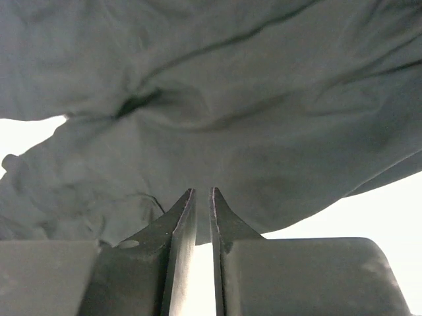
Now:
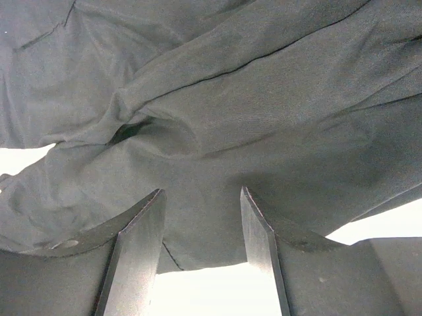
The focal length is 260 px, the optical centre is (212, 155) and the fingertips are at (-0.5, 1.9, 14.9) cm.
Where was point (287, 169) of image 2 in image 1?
[293, 136]
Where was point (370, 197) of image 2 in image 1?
[376, 162]
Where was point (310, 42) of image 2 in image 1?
[324, 4]
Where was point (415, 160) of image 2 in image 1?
out of view
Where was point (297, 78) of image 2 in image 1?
[310, 39]
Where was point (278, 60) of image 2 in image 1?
[291, 23]
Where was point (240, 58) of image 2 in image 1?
[253, 23]
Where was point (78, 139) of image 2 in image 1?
[86, 114]
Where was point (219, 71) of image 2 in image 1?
[231, 36]
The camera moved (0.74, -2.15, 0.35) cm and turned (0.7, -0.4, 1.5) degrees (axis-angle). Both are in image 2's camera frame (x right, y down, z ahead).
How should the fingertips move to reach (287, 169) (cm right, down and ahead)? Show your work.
Same point in image 1: (293, 136)
Lens distortion: small
Without the rotation = (293, 136) rotated by (-0.7, 0.4, -1.5) degrees = (294, 137)
Disparity in y = 137 − 169 = -32 px
Pixels from centre = 137 − 155 = -18 px
Depth = (focal length × move down − pixels from centre × move ahead) / disparity = (260 × (-2.15) − (-18) × 0.35) / (-32) = (-559 − (-6.3)) / (-32) = -552.7 / (-32) = 17.3 cm
Right of the camera = (x − centre x) × depth / focal length = (287 − 212) × 17.3 / 260 = 5.0 cm
Down from the camera = (y − centre y) × depth / focal length = (169 − 155) × 17.3 / 260 = 0.9 cm
Offset = (right, down, depth) − fingertips = (5.0, 0.9, 17.3) − (-0.5, 1.9, 14.9) = (5.5, -1.0, 2.4) cm
Between the fingers? no
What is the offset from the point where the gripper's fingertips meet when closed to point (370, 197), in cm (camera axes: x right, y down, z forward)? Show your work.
Same point in image 1: (376, 162)
Lens distortion: small
Without the rotation = (376, 162) rotated by (-0.7, 0.4, -1.5) degrees = (379, 161)
Disparity in y = 161 − 197 = -36 px
Pixels from centre = 161 − 155 = 6 px
Depth = (focal length × move down − pixels from centre × move ahead) / disparity = (260 × (-2.15) − 6 × 0.35) / (-36) = (-559 − 2.1) / (-36) = -561.1 / (-36) = 15.6 cm
Right of the camera ≈ 9.7 cm
Down from the camera ≈ 2.6 cm
Offset = (right, down, depth) − fingertips = (9.7, 2.6, 15.6) − (-0.5, 1.9, 14.9) = (10.2, 0.7, 0.7) cm
Between the fingers? no
